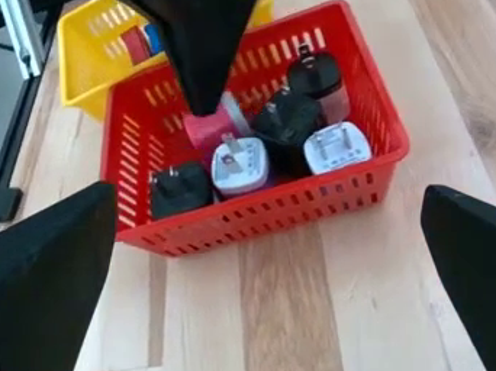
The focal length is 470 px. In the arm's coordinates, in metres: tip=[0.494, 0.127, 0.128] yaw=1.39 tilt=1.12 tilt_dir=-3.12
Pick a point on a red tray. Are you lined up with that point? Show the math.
Red tray: pixel (148, 147)
Going straight down, the gripper lands at: (371, 358)
Offset right in the picture ≈ -0.112 m
Offset up in the picture ≈ 0.131 m
Picture right, in the arm's axes = (cos(yaw), sin(yaw)) = (cos(1.39), sin(1.39)) = (0.180, 0.984)
Picture up, in the arm's axes = (-sin(yaw), cos(yaw)) = (-0.984, 0.180)
Move = offset right × picture right + offset up × picture up = -0.112 × (0.180, 0.984) + 0.131 × (-0.984, 0.180) = (-0.149, -0.087) m
Target = tip + move = (0.494, 0.127) + (-0.149, -0.087) = (0.345, 0.040) m
Length of the move = √((-0.149)² + (-0.087)²) = 0.173 m
Lined up (within 0.02 m)? 0.173 ≥ 0.02, so no
